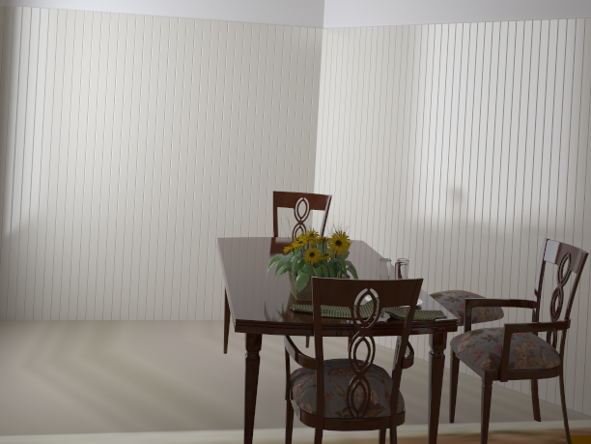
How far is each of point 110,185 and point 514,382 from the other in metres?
2.75

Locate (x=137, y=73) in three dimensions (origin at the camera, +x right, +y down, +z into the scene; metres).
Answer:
(-1.01, -0.95, 5.48)

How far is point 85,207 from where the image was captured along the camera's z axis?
5572 millimetres

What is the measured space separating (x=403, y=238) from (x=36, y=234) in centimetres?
230

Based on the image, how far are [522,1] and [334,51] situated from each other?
1491 mm

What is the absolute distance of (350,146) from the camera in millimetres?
5441

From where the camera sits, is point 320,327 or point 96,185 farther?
point 96,185

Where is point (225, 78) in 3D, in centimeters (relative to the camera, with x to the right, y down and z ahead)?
(-46, -93, 556)

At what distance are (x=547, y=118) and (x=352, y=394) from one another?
7.34 feet

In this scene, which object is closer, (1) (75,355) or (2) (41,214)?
(1) (75,355)

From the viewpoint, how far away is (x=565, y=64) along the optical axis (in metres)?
4.18

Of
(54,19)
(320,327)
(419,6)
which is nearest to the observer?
(320,327)

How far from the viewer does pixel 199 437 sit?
3.85 metres

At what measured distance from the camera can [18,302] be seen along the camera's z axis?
18.4ft

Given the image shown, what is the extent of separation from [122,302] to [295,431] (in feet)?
6.90

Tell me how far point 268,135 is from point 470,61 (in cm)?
156

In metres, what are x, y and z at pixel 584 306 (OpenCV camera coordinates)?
(1.43, 0.42, 4.20)

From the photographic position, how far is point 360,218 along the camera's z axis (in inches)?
213

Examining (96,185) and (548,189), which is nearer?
(548,189)

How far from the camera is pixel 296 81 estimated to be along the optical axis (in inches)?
221

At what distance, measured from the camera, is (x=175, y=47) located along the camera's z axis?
549cm

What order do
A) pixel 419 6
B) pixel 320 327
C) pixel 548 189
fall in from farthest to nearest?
pixel 419 6 → pixel 548 189 → pixel 320 327

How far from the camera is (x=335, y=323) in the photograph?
2760mm
